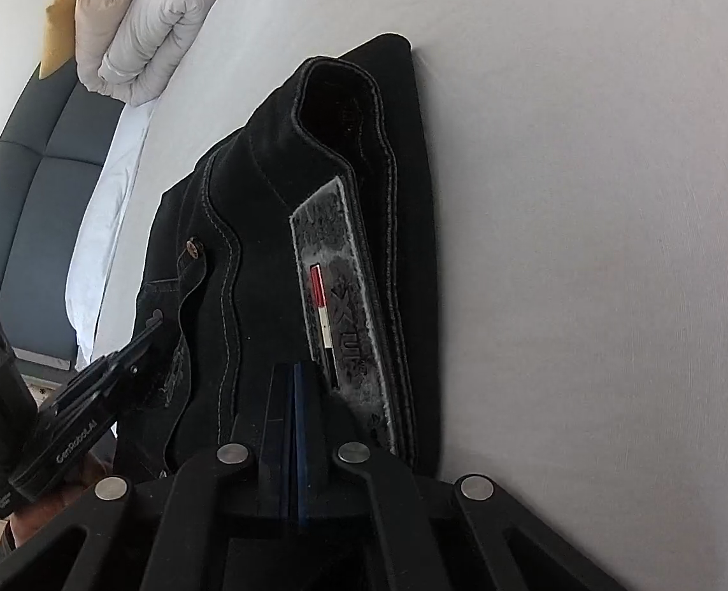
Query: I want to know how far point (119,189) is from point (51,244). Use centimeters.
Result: 57.5 centimeters or so.
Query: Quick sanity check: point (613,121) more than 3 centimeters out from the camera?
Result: yes
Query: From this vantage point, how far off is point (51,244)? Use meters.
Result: About 1.410 meters from the camera.
